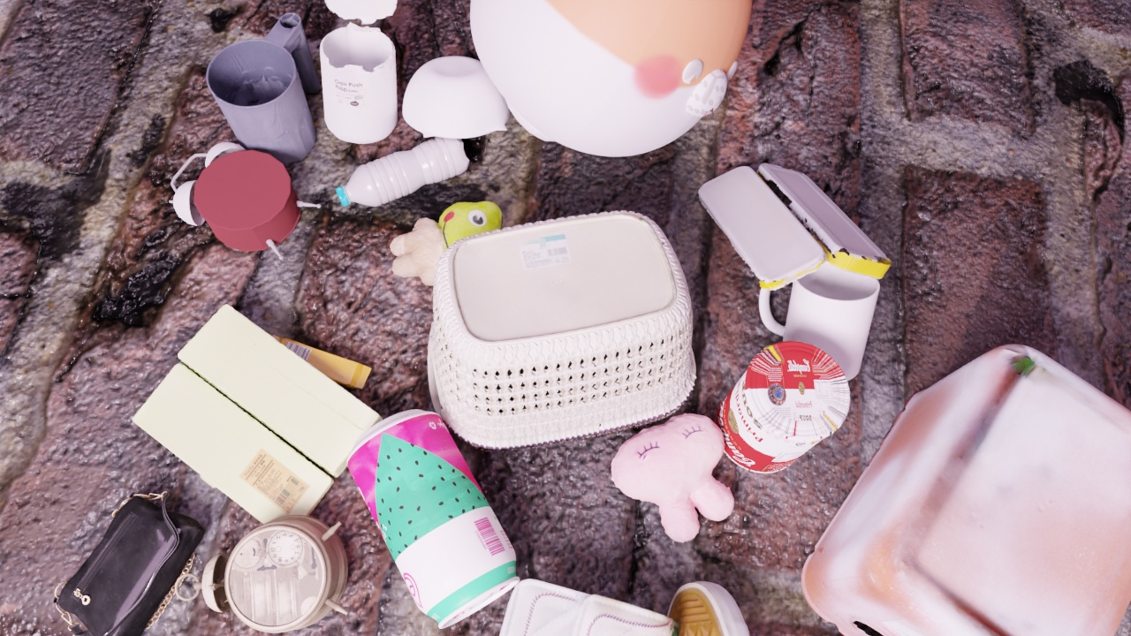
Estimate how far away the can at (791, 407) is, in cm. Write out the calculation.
Edges: (724, 451), (840, 367)
Real size ≈ 12.6 cm
Apparent size = √((840 − 724)² + (451 − 367)²) = 143 px
Focal length ≈ 810 px
Depth = focal length × real size ÷ apparent size = 810 × 12.6 ÷ 143 = 71.4 cm
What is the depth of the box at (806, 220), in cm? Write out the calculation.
Edges: (699, 190), (889, 266)
Real size ≈ 19.8 cm
Apparent size = √((889 − 699)² + (266 − 190)²) = 205 px
Depth = focal length × real size ÷ apparent size = 810 × 19.8 ÷ 205 = 78.2 cm
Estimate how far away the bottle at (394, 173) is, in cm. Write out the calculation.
Edges: (338, 198), (463, 148)
Real size ≈ 13.9 cm
Apparent size = √((463 − 338)² + (198 − 148)²) = 135 px
Depth = focal length × real size ÷ apparent size = 810 × 13.9 ÷ 135 = 83.4 cm
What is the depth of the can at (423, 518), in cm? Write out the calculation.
Edges: (383, 419), (481, 608)
Real size ≈ 17.7 cm
Apparent size = √((481 − 383)² + (608 − 419)²) = 213 px
Depth = focal length × real size ÷ apparent size = 810 × 17.7 ÷ 213 = 67.3 cm
